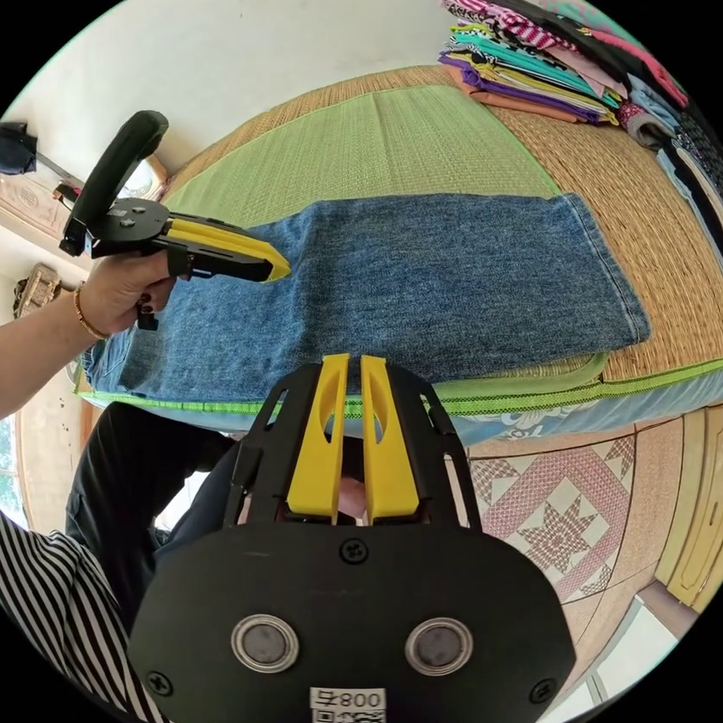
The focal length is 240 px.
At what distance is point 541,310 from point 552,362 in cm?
5.0

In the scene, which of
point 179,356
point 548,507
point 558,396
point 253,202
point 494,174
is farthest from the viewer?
point 548,507

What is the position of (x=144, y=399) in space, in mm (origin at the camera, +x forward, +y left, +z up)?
(337, 406, -70)

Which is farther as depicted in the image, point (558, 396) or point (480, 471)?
point (480, 471)

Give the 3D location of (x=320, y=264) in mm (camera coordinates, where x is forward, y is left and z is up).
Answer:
(271, 48, 115)

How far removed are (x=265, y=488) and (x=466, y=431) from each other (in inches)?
8.71

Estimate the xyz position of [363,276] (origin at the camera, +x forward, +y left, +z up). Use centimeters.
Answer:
(25.4, -0.3, 9.2)

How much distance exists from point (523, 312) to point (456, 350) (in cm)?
7.7

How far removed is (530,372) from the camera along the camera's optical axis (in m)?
0.19

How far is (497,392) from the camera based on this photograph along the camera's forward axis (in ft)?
0.65

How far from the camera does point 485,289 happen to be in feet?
0.70

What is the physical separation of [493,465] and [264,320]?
0.80 metres

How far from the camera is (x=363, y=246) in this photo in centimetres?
26.3

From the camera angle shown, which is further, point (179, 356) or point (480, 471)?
point (480, 471)

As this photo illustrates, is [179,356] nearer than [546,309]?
No

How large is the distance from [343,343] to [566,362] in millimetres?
217

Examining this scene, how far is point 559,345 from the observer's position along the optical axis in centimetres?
17.8

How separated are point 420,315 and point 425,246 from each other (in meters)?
0.08

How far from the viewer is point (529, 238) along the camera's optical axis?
0.21 meters

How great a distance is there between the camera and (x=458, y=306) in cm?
21.7

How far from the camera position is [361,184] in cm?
31.8

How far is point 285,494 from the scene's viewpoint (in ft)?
0.20

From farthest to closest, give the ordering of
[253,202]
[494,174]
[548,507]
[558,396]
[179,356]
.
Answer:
[548,507] → [253,202] → [179,356] → [494,174] → [558,396]
